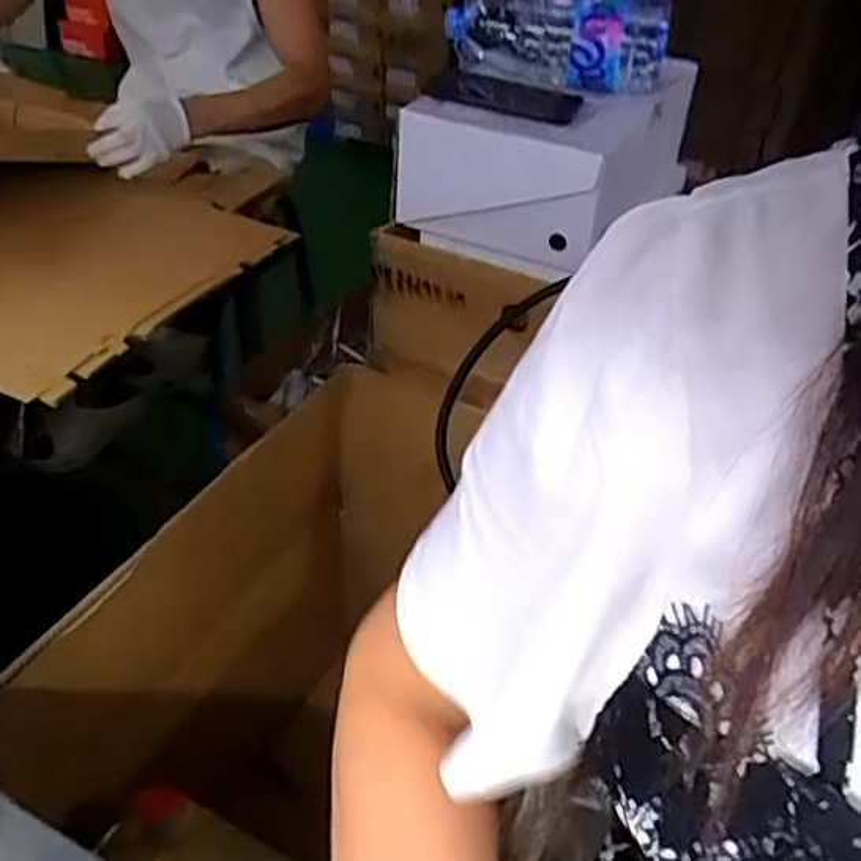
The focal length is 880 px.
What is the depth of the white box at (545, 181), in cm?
98.2
